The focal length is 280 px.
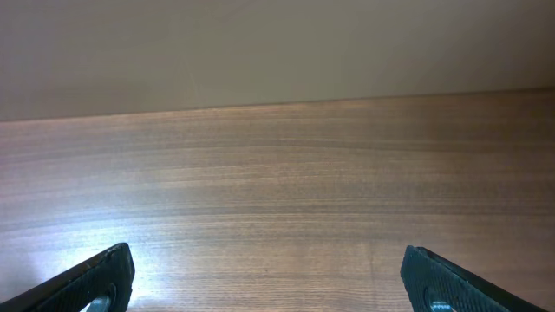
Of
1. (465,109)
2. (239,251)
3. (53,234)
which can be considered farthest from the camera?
(465,109)

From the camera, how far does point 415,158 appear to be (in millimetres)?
505

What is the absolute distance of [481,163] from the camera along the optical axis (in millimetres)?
493

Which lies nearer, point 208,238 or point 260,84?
point 208,238

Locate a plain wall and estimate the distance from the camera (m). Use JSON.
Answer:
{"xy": [277, 52], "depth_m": 0.471}

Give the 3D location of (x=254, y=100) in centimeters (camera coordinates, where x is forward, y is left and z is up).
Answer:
(57.6, 4.2, 11.0)

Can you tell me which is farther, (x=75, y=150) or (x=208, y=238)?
(x=75, y=150)

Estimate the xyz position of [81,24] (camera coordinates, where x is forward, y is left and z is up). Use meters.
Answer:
(0.414, 0.287, 0.194)

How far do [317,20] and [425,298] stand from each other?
0.418 meters

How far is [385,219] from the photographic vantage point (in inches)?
17.81

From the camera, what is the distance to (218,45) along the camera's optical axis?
454mm

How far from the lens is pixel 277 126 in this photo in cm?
55.5

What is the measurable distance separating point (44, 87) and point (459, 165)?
769mm

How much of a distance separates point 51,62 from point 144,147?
203 millimetres

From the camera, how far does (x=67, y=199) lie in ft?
1.652

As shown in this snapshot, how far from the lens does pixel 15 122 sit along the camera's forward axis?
1.973 ft

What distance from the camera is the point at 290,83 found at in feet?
1.762

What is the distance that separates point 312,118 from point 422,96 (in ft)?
0.765
